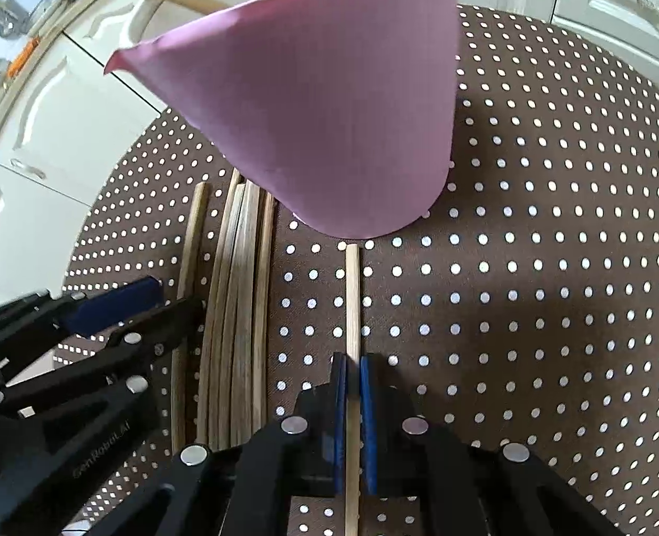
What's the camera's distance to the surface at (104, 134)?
83.5 cm.

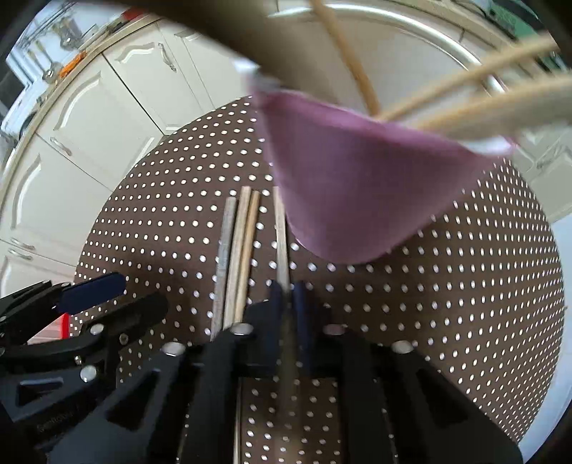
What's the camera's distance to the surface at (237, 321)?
10.7 cm.

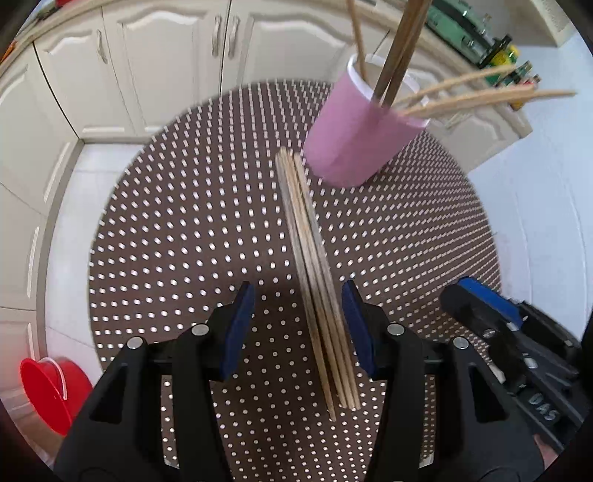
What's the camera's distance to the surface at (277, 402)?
14.6 cm.

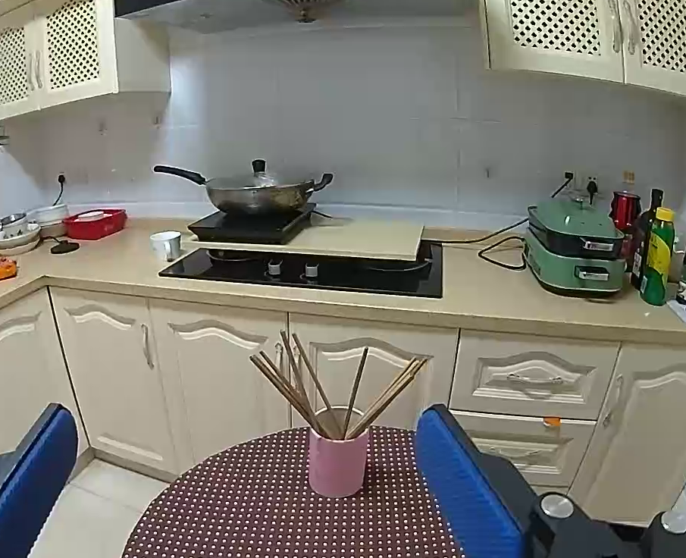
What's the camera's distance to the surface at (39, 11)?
115.7 cm.

